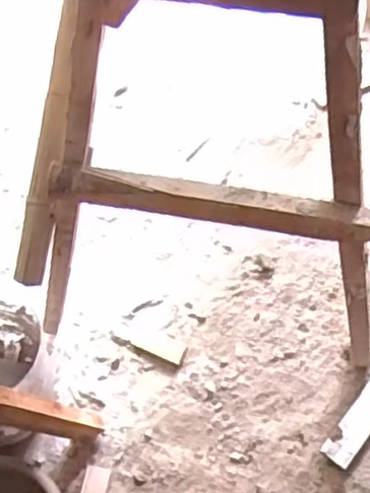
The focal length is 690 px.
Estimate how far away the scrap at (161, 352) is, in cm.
151.1
